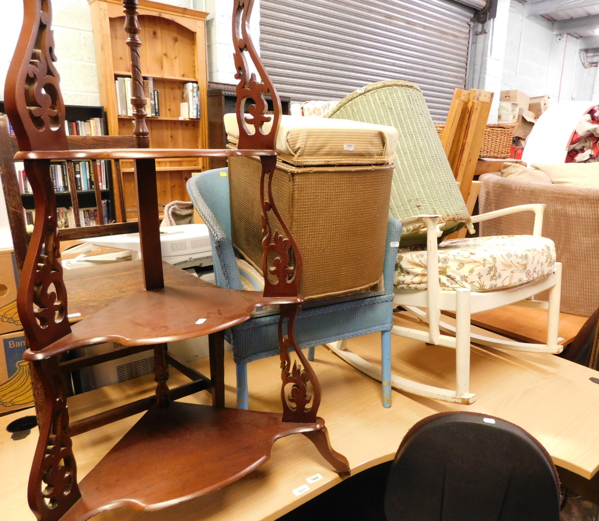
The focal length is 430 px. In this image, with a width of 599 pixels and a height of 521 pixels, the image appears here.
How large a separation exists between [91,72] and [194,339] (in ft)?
7.23

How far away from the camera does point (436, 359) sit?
163cm

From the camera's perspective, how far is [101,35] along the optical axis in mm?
2555

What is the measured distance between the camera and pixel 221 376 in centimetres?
108

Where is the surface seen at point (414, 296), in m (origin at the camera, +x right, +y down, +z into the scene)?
(0.35, 0.11, 1.31)

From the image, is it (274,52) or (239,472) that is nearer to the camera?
(239,472)

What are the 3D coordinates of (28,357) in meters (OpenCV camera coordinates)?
(-0.41, 0.15, 0.65)

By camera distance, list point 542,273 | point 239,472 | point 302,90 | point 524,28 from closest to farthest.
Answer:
point 239,472 < point 542,273 < point 302,90 < point 524,28

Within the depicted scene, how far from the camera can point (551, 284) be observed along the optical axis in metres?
1.47

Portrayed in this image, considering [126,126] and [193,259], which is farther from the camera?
[126,126]

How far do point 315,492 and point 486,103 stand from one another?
1811mm

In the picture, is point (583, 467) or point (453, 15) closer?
point (583, 467)

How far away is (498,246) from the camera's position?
4.49ft

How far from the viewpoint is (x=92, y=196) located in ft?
9.46

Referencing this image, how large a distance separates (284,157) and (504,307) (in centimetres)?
167

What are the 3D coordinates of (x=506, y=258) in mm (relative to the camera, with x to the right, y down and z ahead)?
(606, -6, 1258)

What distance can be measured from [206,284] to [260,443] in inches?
14.8

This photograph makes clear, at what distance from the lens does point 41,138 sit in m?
0.64

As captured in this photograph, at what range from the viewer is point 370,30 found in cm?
399

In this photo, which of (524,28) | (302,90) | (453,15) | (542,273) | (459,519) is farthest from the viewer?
(524,28)

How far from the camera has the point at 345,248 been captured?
101 centimetres

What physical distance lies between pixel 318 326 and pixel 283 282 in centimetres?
26

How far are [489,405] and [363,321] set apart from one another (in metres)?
0.49
